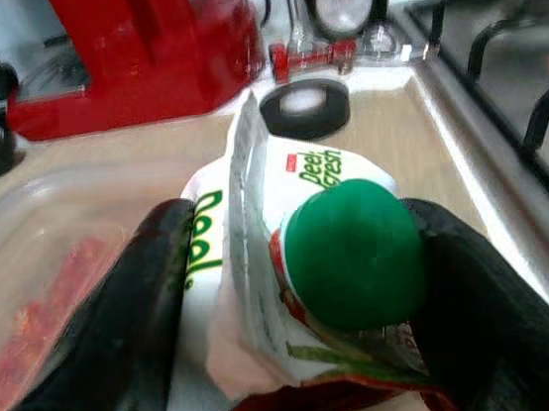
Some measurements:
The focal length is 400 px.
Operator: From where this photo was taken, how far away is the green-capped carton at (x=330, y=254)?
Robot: That's 7.1 cm.
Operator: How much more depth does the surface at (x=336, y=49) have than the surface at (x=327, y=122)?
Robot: 9.0 cm, approximately.
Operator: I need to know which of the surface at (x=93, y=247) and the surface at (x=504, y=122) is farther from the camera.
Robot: the surface at (x=504, y=122)
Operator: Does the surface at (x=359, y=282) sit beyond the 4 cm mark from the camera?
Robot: yes
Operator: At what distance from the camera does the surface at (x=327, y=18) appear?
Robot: Roughly 38.3 cm from the viewpoint.
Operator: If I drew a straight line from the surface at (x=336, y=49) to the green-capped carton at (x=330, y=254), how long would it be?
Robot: They're about 35.3 cm apart.
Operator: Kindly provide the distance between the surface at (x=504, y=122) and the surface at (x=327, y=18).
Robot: About 21.6 cm.
